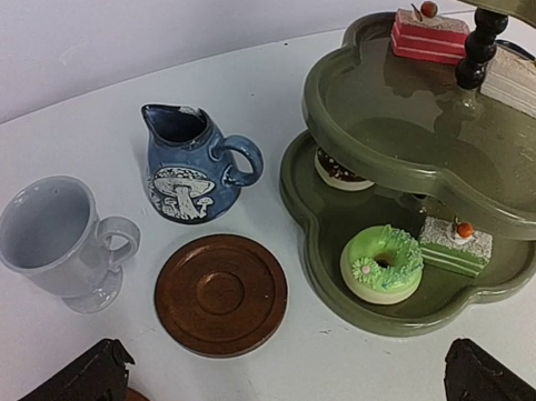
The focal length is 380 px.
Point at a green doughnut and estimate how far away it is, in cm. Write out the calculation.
Location: (381, 260)
Edges: (340, 264), (422, 264)
Size in the image = 422 - 340 = 82 px
Physical size ~ 6.6 cm
Distance from the camera = focal length * physical size / size in the image = 380 * 6.6 / 82 = 30.6 cm
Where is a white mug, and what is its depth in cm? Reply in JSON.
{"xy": [52, 241], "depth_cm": 27.1}
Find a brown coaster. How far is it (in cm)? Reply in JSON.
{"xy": [221, 288], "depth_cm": 29.9}
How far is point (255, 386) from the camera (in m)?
0.25
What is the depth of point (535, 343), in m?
0.26
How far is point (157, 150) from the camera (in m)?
0.31
